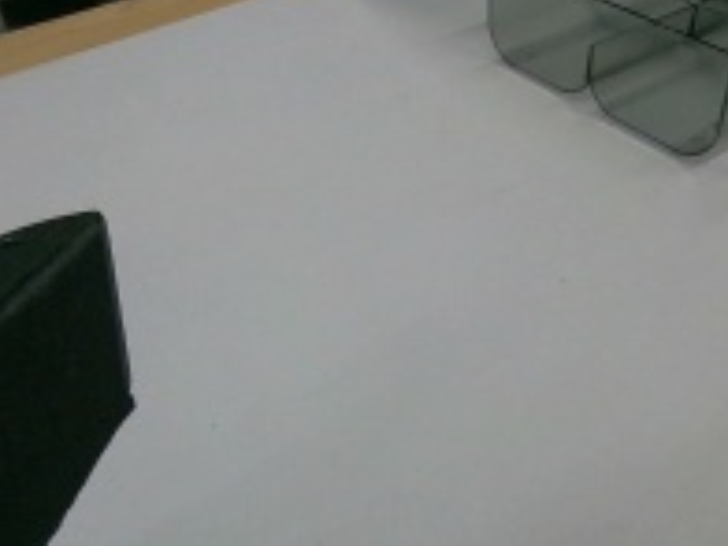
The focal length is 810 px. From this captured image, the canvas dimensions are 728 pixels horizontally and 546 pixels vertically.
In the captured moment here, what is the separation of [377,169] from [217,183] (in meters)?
0.058

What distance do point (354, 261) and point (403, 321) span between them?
32 mm

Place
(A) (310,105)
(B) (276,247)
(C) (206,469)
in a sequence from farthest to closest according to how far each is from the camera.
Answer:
1. (A) (310,105)
2. (B) (276,247)
3. (C) (206,469)

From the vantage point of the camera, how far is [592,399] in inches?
8.11

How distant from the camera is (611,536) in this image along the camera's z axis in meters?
0.176

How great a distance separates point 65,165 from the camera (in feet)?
1.043

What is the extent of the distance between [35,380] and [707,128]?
24.8cm

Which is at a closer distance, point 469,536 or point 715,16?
point 469,536

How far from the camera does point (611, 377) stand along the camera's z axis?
211mm

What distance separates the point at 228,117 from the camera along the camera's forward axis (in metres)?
0.337

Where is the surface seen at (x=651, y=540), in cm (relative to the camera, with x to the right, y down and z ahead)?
(6.4, 6.0, 17.4)

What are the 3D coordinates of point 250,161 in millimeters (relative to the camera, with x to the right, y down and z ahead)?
(-42, -42, 309)

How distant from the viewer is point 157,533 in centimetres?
18.9

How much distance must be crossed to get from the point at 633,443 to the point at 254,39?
0.914ft

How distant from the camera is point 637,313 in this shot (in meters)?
0.229

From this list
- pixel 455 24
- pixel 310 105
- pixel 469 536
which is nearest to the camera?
pixel 469 536

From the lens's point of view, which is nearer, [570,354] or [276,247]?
[570,354]

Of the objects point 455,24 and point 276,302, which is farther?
point 455,24

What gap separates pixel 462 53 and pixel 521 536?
24.6 cm

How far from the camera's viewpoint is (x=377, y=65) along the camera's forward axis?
0.364 metres

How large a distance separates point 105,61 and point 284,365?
0.225m

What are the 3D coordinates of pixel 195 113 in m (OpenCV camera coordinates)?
(-0.069, -0.066, 0.343)

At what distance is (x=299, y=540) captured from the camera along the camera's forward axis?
18.4cm
